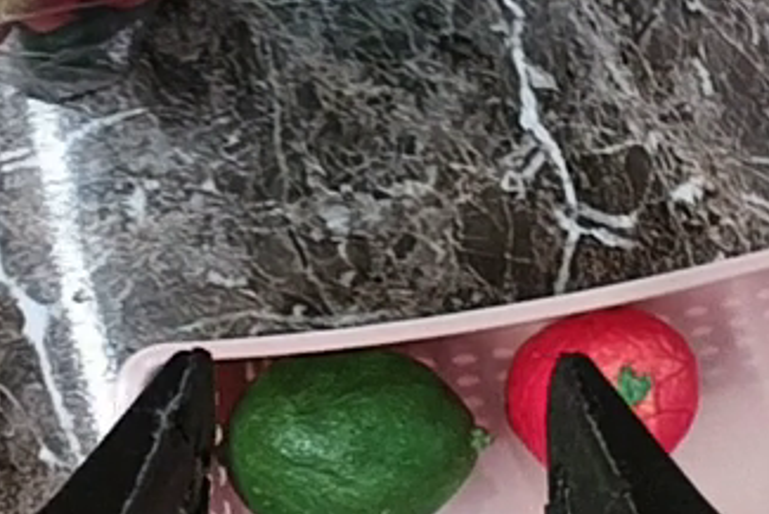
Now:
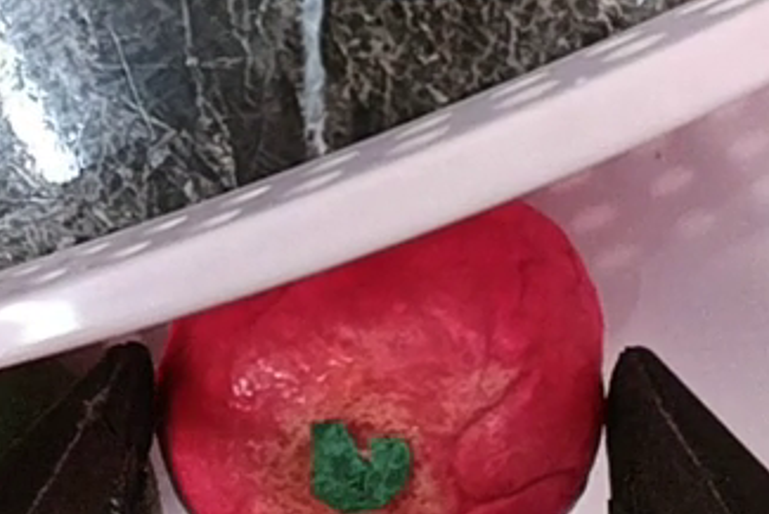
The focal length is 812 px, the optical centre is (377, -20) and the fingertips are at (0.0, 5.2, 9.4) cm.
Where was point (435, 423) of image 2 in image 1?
[656, 375]
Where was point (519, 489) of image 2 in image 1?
[677, 411]
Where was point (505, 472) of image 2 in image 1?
[673, 403]
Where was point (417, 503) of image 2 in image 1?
[646, 405]
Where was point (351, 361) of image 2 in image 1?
[633, 348]
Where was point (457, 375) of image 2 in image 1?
[665, 360]
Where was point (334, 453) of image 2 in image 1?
[626, 378]
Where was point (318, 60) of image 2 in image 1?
[567, 268]
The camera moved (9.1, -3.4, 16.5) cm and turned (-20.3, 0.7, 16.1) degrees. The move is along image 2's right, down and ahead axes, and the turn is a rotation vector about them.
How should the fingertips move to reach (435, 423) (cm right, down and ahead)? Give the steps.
Same point in image 1: (656, 375)
Lens distortion: too large to triangulate
Depth ≈ 7.7 cm
Right of the camera ≈ 0.6 cm
Down from the camera ≈ 4.7 cm
From the fingertips = (right, down, depth) - fingertips = (0.6, 4.7, 7.7) - (0.0, 5.2, 9.4) = (0.6, -0.5, -1.7) cm
Between the fingers? maybe
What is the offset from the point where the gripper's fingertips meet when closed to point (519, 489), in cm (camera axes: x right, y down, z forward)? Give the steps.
Same point in image 1: (677, 411)
Lens distortion: too large to triangulate
Depth ≈ 7.7 cm
Right of the camera ≈ 1.6 cm
Down from the camera ≈ 5.7 cm
From the fingertips = (right, down, depth) - fingertips = (1.6, 5.7, 7.7) - (0.0, 5.2, 9.4) = (1.6, 0.5, -1.7) cm
Between the fingers? yes
